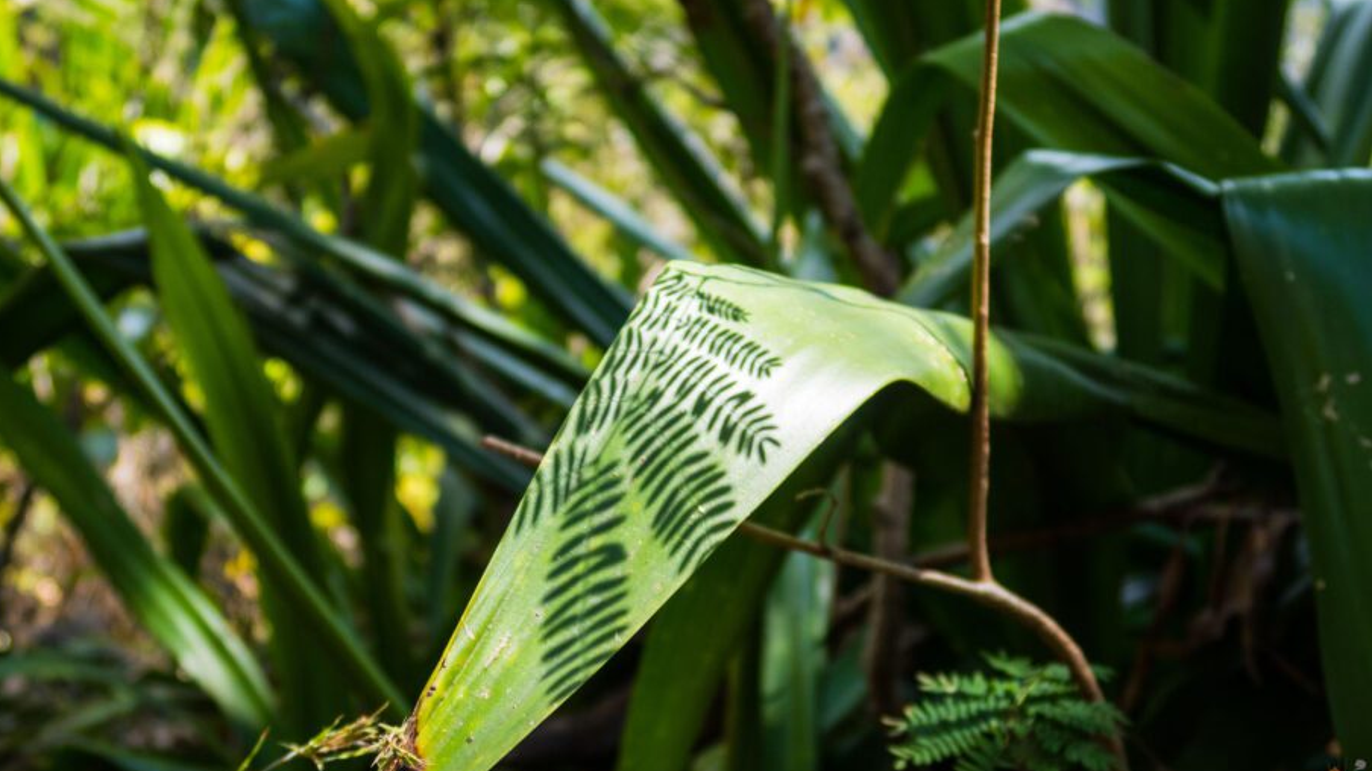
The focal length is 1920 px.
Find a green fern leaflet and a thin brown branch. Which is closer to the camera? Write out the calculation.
Green fern leaflet: pixel (1003, 730), depth ~ 78.8 cm
Thin brown branch: pixel (985, 242), depth ~ 64.6 cm
Comparison: 64.6 < 78.8
Closer: thin brown branch
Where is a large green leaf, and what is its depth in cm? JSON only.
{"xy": [674, 494], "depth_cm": 59.1}
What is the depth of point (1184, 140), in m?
1.05
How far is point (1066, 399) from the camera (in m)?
0.85
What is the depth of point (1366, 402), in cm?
82.3
